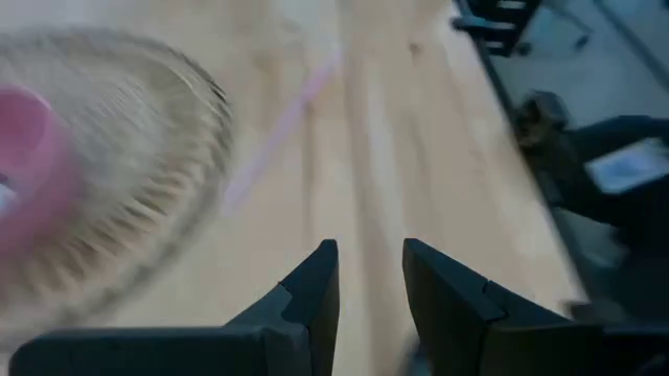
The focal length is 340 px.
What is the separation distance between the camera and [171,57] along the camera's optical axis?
16.13 inches

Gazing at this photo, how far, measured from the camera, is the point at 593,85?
173.6cm

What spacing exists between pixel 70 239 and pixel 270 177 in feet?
0.56

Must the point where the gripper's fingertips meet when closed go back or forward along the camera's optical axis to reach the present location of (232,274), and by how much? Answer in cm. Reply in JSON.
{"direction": "forward", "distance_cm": 16.5}

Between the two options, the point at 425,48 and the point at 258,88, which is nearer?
the point at 258,88

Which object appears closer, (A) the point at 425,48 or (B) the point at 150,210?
(B) the point at 150,210

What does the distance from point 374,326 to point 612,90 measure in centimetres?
210.2

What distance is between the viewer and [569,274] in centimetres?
29.3

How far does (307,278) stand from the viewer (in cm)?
7.8

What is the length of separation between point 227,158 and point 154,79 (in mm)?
149

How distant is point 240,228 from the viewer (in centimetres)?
29.7

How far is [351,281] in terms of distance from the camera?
27.8 centimetres

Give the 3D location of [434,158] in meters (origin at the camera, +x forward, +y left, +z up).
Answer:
(0.355, -0.101, 0.034)

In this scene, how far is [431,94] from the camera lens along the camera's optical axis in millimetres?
410

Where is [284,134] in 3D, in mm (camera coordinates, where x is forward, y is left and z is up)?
(360, 56, 60)

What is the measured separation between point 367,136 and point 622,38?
2.46m

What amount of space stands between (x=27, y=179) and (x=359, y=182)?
0.29m

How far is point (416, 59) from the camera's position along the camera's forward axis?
44.6 cm

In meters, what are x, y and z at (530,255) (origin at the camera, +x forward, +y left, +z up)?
(0.300, -0.172, -0.058)

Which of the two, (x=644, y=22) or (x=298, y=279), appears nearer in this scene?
(x=298, y=279)

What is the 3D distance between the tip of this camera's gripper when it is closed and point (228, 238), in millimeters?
210

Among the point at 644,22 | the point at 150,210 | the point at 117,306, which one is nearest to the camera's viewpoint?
the point at 117,306

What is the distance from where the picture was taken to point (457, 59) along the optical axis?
453 millimetres

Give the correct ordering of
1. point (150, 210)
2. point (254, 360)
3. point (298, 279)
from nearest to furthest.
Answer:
point (254, 360)
point (298, 279)
point (150, 210)

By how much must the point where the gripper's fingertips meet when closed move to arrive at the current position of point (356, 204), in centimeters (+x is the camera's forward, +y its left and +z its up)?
(20.9, -0.8, 0.7)

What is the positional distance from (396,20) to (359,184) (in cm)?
30.0

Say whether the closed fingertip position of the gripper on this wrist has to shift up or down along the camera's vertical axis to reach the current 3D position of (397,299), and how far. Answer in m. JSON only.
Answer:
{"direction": "down", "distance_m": 0.068}
